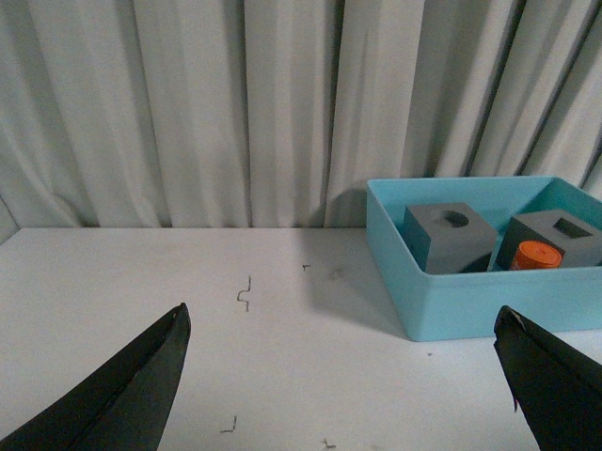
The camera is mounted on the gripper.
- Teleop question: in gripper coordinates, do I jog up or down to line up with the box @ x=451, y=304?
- down
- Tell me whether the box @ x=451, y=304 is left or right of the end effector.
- right
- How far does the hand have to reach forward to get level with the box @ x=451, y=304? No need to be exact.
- 224 millimeters
